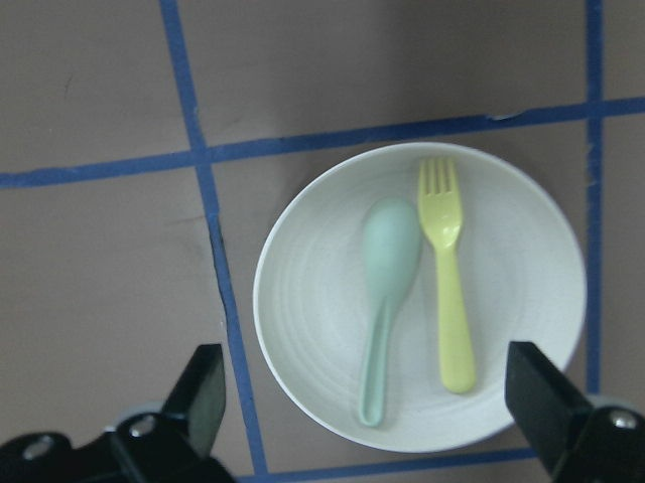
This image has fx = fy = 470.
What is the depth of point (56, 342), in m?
0.315
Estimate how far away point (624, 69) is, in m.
0.274
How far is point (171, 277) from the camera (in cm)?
30.4
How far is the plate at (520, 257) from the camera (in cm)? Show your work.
Real size ≈ 19.8 cm
Edges: (304, 412), (529, 179)
Apparent size = √((529 − 304)² + (412 − 179)²) = 324 px
Depth = focal length × real size ÷ apparent size = 470 × 19.8 ÷ 324 = 28.7 cm
